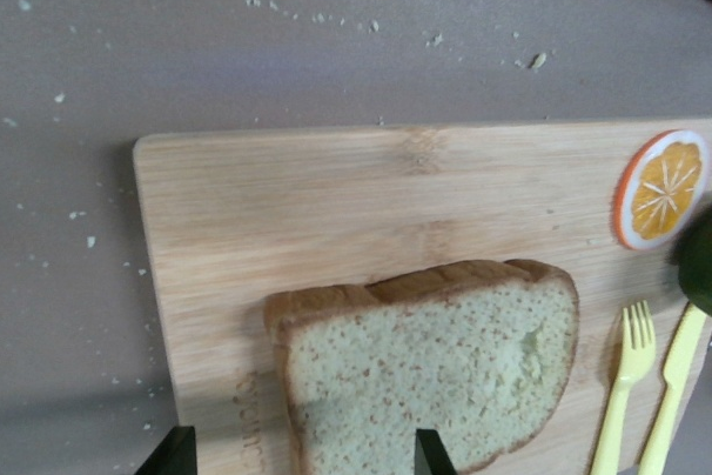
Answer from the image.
**Turn the photo upside down with a half-turn. Is the slice at (459, 349) then to the right or left of the yellow fork at (639, 346)? Answer in JSON.**
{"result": "right"}

**Suppose a gust pushed the yellow fork at (639, 346) rightward in the camera's view. Would that bring it nearer to the slice at (459, 349) side to side? Answer in JSON.**
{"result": "no"}

